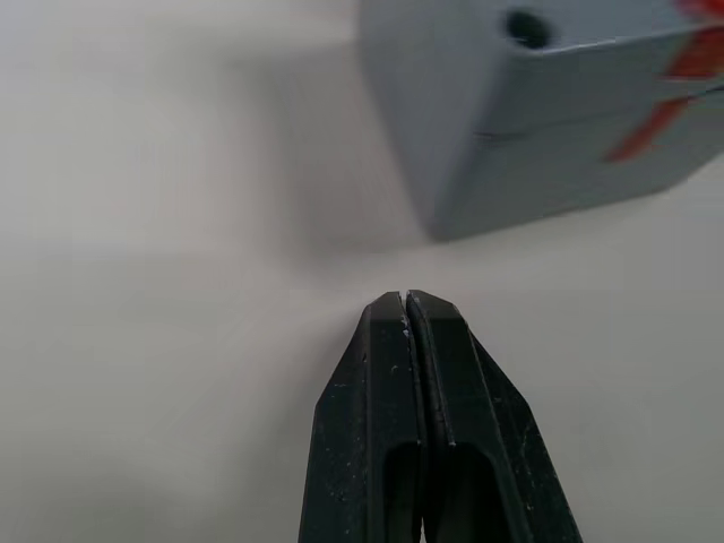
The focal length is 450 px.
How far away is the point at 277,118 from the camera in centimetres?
12.3

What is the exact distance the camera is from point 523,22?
0.065m

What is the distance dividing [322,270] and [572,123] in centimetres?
6.0

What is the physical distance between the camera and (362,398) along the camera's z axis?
0.214 ft

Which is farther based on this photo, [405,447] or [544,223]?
[544,223]

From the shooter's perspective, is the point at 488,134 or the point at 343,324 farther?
the point at 343,324

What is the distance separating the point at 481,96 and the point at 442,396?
0.048m

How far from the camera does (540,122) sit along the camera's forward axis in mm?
77

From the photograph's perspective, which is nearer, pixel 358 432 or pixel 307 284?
pixel 358 432

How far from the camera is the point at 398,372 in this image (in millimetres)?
67

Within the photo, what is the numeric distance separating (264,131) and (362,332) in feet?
0.228

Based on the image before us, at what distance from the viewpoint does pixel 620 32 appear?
0.066 metres

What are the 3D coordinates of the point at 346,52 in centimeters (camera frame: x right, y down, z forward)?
(-0.5, -6.6, 13.5)

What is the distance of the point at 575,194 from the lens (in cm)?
10.9

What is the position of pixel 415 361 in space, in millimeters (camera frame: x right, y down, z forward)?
(8, 14, 70)

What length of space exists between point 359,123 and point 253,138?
0.029m

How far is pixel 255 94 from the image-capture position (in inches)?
4.91

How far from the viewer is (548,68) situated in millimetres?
66

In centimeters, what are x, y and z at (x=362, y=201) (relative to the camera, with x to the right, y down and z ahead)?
(0.0, -1.8, 11.4)

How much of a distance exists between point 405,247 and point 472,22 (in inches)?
2.07

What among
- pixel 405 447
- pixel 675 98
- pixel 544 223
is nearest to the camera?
pixel 405 447

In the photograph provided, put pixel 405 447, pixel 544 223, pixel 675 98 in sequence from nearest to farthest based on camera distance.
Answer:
pixel 405 447 → pixel 675 98 → pixel 544 223

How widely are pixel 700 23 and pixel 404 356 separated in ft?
0.226
